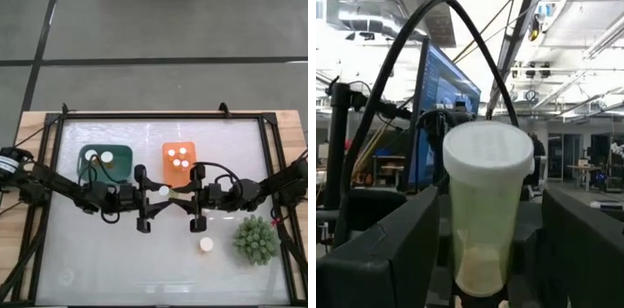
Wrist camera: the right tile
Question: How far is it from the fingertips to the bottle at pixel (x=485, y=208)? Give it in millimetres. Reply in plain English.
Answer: I'd put it at 21 millimetres.

